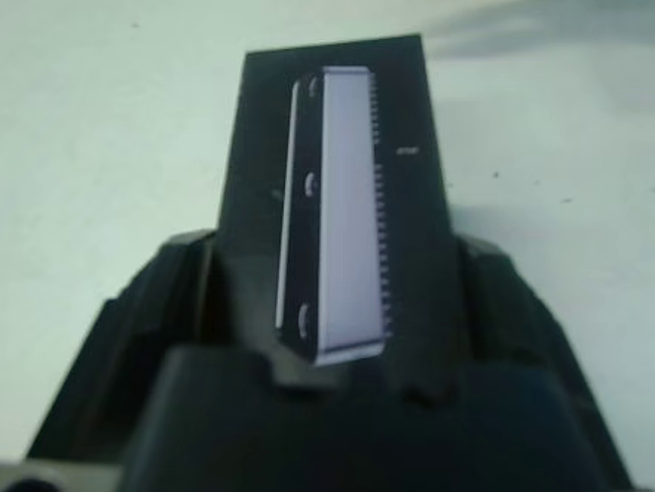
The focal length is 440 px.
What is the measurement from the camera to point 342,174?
11.4cm

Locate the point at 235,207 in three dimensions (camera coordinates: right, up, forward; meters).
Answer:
(-0.025, 0.010, 0.119)

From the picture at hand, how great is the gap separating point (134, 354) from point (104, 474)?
2.9 cm

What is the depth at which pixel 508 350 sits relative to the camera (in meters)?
0.078

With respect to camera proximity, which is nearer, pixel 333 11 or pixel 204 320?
pixel 204 320

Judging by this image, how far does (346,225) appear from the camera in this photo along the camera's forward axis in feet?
0.348

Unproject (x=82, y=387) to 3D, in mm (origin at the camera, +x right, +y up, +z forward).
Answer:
(-44, -26, 78)

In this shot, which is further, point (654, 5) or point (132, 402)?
point (654, 5)

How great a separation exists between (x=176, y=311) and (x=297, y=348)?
0.028 metres

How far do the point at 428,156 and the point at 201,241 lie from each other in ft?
0.207

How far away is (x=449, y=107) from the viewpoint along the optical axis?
0.632ft

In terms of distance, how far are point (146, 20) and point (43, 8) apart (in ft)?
0.222

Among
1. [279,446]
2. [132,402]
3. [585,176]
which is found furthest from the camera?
[585,176]

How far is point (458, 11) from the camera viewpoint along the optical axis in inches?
8.51

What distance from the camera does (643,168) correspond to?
0.543ft

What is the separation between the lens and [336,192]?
11.1cm

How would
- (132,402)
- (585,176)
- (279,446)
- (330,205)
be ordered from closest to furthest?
(279,446) → (132,402) → (330,205) → (585,176)

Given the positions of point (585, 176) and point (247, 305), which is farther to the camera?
point (585, 176)

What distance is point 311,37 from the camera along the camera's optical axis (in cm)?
22.1

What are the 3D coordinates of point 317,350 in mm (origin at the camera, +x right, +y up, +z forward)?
(-2, -22, 91)

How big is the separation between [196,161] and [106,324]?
0.120 m

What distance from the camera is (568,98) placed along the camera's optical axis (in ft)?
0.604

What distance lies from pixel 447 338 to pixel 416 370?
0.010 metres
